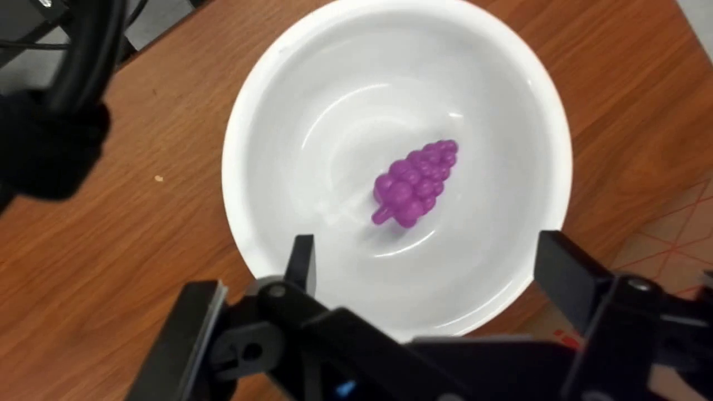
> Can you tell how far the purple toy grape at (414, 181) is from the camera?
Looks like 10.7 inches.
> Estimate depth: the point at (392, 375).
Close to 2.9 inches.
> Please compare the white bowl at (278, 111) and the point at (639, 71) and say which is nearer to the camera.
That's the white bowl at (278, 111).
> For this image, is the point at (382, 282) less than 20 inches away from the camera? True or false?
True.
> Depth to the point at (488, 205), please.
Roughly 11.4 inches from the viewpoint.
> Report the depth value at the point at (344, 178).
Depth: 11.7 inches.
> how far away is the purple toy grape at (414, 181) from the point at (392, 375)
I get 8.1 inches.
